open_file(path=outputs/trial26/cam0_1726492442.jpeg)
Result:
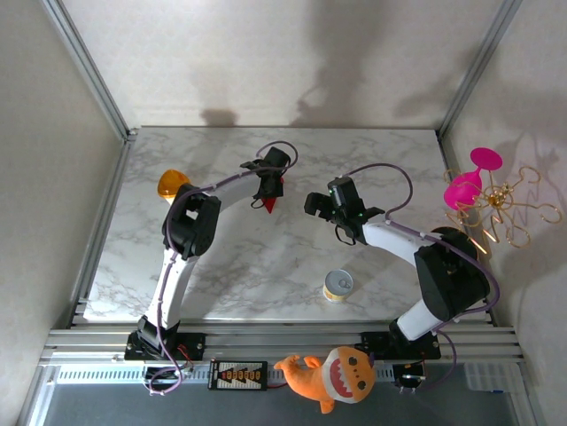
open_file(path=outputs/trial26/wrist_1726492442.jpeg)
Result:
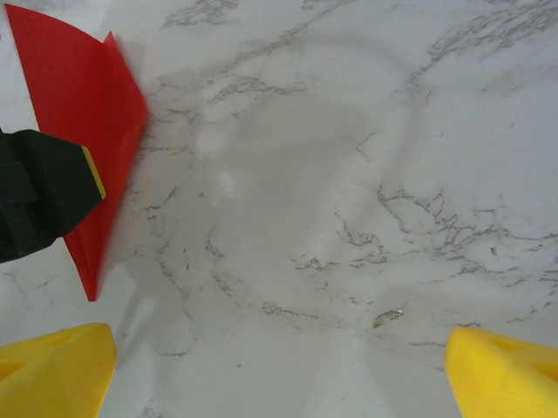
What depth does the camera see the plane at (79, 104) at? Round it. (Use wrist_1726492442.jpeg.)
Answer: 24 centimeters
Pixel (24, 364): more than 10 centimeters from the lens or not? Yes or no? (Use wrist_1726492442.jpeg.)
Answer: no
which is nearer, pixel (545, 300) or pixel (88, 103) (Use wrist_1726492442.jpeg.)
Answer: pixel (545, 300)
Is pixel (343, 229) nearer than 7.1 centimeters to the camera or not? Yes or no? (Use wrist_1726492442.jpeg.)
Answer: no
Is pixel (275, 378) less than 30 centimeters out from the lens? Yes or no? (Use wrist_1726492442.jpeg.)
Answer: yes
